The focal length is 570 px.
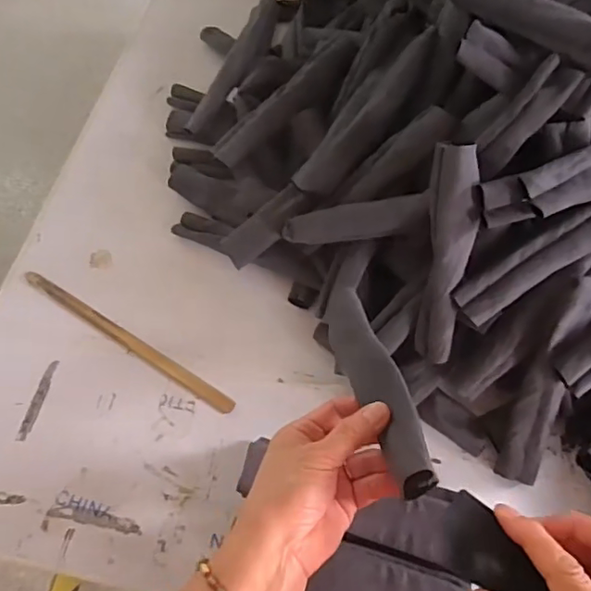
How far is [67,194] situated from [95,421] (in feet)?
0.93

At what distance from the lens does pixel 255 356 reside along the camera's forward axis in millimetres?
577

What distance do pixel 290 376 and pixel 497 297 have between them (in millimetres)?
211

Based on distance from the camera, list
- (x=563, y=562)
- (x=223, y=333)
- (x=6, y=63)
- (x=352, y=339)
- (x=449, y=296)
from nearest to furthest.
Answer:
(x=563, y=562), (x=352, y=339), (x=449, y=296), (x=223, y=333), (x=6, y=63)

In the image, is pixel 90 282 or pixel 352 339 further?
pixel 90 282

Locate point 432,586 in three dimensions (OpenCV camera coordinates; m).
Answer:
(0.104, 0.221, 0.431)

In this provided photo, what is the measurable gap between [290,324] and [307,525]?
25.3 cm

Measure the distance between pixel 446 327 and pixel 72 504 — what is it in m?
0.36

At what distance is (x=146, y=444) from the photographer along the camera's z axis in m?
0.53

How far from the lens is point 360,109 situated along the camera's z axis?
54.8 cm

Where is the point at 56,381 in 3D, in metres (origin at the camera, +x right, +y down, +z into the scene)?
(-0.236, 0.084, 0.560)

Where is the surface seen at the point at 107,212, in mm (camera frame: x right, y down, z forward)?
(-216, -95, 654)

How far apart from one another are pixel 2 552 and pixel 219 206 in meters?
0.38

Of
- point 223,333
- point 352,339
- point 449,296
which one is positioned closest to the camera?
point 352,339

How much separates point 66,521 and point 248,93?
0.48m

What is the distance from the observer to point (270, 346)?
57.8 cm

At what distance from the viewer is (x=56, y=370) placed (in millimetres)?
565

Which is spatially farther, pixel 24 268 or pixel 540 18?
pixel 24 268

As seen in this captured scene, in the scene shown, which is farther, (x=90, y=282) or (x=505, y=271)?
(x=90, y=282)

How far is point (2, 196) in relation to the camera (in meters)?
1.61

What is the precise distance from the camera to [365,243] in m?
0.54

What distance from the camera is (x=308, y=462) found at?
0.37m

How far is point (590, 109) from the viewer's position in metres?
0.43
